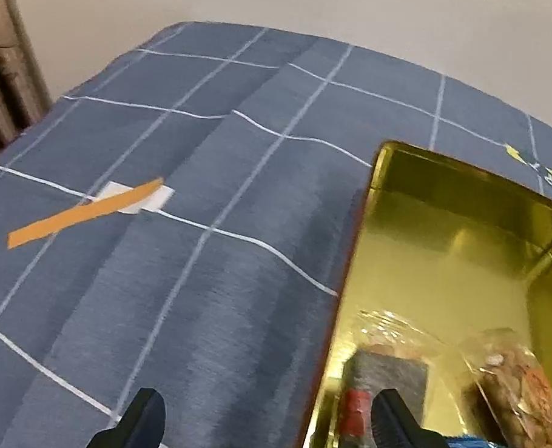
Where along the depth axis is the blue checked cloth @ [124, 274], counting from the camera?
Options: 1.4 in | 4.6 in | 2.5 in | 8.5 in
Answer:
8.5 in
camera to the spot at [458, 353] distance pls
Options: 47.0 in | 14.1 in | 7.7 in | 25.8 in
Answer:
7.7 in
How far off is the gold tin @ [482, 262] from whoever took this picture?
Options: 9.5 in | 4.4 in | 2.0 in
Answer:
9.5 in
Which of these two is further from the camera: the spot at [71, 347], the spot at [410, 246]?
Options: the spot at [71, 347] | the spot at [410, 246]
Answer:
the spot at [410, 246]
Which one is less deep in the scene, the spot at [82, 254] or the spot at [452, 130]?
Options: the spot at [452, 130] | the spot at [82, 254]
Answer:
the spot at [82, 254]
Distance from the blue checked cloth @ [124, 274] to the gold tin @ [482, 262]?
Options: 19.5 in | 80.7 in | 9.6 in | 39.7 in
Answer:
9.6 in
